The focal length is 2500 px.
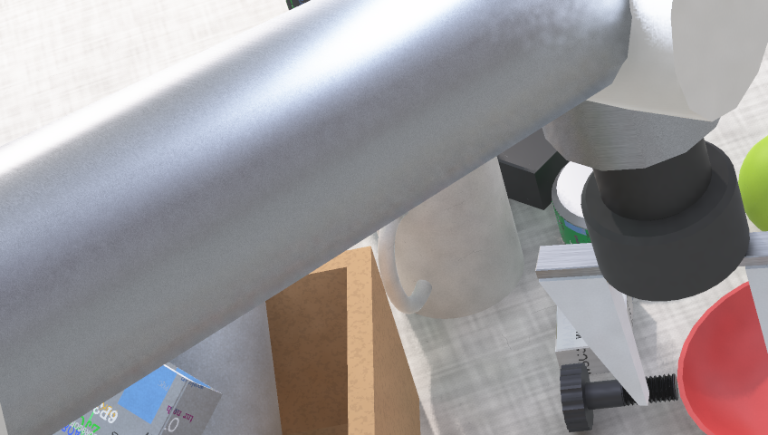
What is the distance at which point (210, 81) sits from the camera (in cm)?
74.4

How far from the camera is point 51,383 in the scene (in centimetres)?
65.3

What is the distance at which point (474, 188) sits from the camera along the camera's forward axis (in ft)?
4.78

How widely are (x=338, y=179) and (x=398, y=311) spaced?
769 millimetres

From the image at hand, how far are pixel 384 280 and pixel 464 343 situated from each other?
7.3 centimetres

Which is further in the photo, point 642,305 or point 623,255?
point 642,305

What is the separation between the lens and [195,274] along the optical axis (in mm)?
700

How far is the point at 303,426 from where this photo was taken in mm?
1456

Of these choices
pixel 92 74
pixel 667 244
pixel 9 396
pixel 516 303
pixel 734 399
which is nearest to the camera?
pixel 9 396

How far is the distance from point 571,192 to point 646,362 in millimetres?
130

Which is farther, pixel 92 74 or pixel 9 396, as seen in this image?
pixel 92 74

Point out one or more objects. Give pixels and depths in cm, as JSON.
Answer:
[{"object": "bolt", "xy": [603, 394], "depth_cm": 139.3}]

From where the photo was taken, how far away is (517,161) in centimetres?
160.2

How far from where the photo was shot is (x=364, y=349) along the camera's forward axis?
1324 millimetres

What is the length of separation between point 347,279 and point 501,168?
0.741 feet

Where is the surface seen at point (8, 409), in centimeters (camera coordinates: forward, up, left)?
(64.0, -4.9, 9.6)

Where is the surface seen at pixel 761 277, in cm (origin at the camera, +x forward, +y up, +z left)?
(107.0, -2.6, -16.2)

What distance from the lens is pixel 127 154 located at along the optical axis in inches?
27.47
